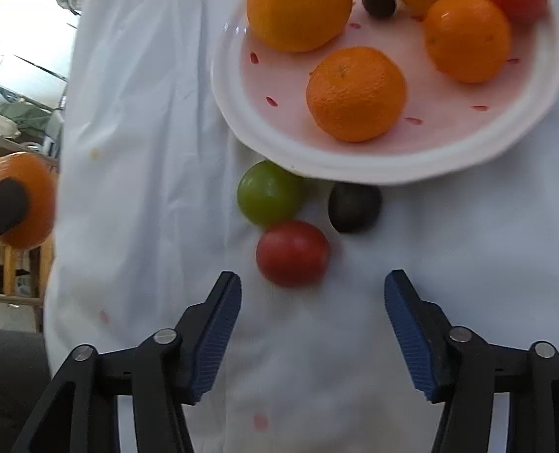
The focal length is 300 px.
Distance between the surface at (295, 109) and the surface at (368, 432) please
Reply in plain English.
The actual distance between the surface at (295, 109) and the surface at (368, 432) is close to 164 millimetres.
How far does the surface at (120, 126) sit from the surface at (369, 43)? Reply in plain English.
The actual distance between the surface at (369, 43) and the surface at (120, 126) is close to 183 millimetres.
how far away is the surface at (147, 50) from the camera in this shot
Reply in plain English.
From the viewpoint of this photo, the surface at (147, 50) is 208 millimetres away.
